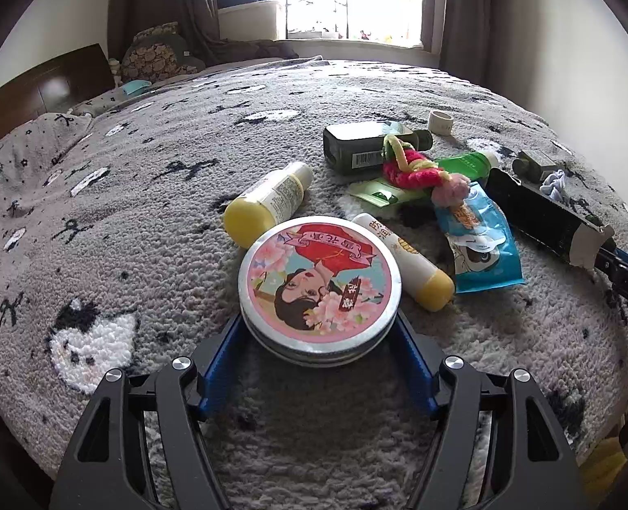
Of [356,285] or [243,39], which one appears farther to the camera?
[243,39]

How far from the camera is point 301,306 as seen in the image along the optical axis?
0.295 ft

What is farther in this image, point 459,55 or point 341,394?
point 459,55

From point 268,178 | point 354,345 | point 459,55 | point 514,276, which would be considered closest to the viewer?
point 354,345

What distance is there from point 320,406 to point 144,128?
1.865 feet

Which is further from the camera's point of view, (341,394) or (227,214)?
(227,214)

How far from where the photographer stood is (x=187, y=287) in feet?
0.425

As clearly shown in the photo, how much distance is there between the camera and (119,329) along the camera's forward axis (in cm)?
10.9

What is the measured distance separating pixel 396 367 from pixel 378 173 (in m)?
0.159

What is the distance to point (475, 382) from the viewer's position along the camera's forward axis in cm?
6.0

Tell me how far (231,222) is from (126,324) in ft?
0.289

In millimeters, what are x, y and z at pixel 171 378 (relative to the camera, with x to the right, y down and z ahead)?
(-46, 40, 65)

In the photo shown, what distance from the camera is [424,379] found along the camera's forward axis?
0.069 m

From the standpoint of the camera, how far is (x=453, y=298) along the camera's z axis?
0.390 feet

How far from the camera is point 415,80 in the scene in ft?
1.741

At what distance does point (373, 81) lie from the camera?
1.602 ft

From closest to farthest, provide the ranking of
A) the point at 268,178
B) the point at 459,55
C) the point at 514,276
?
the point at 514,276, the point at 268,178, the point at 459,55

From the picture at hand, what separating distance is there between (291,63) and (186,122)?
0.705 meters

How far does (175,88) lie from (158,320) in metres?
0.963

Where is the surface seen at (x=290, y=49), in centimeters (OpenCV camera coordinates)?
(-14.9, -124.7, 114.5)

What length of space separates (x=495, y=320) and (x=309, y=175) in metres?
0.157

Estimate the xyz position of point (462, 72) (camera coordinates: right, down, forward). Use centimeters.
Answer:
(96.2, -117.8, 109.0)

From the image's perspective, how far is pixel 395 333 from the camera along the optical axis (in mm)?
99
